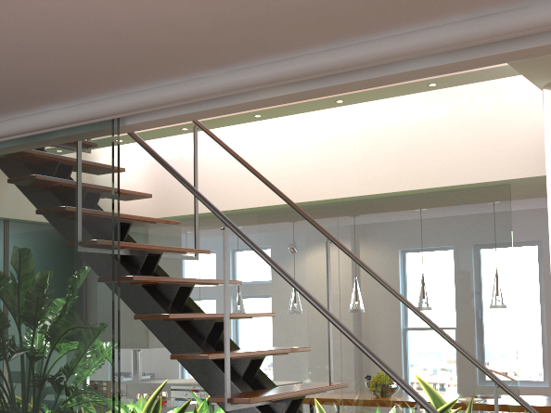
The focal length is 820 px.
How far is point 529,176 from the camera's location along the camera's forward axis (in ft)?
15.4

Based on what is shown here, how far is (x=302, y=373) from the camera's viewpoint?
557 cm

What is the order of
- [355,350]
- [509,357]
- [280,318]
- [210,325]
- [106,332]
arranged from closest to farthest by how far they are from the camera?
[106,332] < [210,325] < [509,357] < [355,350] < [280,318]

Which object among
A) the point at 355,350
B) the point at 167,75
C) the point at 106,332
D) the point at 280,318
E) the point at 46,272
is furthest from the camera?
the point at 280,318

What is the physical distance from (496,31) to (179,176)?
151 centimetres

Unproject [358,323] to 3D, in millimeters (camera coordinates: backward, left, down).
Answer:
(-5371, -547, 770)

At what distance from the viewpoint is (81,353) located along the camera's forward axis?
3.28 meters

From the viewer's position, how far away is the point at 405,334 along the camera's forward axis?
517 cm

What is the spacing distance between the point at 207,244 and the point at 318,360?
4.17 ft

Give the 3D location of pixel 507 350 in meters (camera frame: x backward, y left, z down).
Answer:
(-4.79, -1.38, 0.85)

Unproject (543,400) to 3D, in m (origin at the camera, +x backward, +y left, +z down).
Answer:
(-7.19, -2.40, 1.74)

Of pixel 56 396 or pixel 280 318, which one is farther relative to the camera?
pixel 280 318

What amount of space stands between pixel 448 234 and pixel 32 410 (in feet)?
9.03

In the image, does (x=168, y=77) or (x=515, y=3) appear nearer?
(x=515, y=3)

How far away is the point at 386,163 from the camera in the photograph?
5216 millimetres

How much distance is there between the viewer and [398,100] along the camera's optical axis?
5.21 m

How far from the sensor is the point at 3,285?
3.58 m

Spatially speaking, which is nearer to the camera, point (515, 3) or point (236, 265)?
point (515, 3)

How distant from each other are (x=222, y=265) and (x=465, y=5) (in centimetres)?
398

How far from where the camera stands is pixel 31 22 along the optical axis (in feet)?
8.00

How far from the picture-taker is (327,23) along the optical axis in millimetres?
2453

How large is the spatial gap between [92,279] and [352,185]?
243cm

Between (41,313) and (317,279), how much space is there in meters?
2.49
